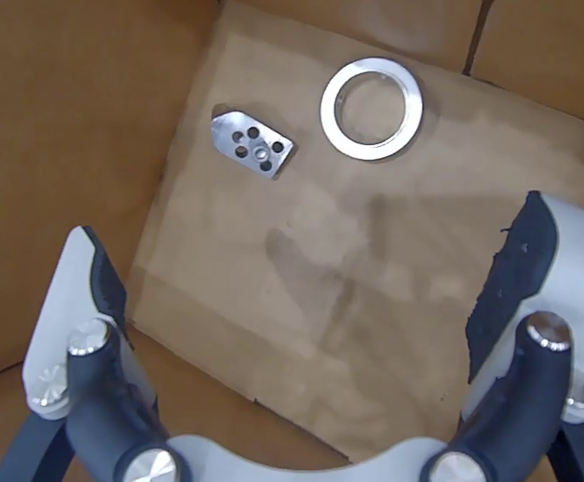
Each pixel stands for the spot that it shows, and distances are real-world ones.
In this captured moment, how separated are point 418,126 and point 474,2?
0.304ft

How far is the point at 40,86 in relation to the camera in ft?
0.517

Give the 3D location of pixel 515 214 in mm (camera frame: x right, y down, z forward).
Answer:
(108, -13, 187)

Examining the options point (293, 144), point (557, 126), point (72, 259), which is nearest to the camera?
point (72, 259)

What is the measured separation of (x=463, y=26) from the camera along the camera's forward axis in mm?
121

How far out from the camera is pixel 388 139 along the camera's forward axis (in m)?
0.191

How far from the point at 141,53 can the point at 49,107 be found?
0.051 meters

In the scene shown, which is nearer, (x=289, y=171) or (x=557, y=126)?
(x=557, y=126)

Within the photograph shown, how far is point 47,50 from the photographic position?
0.152m

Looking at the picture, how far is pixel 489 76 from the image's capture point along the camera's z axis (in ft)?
0.548

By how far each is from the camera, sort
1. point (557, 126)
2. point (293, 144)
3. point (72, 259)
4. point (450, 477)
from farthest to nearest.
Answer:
point (293, 144) > point (557, 126) > point (72, 259) > point (450, 477)

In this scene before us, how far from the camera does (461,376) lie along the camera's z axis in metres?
0.213

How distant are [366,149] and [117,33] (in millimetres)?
126

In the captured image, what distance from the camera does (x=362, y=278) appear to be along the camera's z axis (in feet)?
0.724

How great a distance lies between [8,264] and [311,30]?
18.4cm

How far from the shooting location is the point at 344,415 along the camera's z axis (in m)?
0.240

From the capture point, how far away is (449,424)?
220mm

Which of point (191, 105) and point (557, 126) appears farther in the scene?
point (191, 105)

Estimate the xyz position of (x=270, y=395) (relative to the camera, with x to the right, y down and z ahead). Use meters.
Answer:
(-0.014, 0.093, 0.255)

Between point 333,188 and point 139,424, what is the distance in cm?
16.4

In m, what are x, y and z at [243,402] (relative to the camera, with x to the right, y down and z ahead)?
(-0.031, 0.098, 0.257)

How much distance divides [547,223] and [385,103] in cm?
13.5

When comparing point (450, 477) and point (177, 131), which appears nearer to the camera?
point (450, 477)
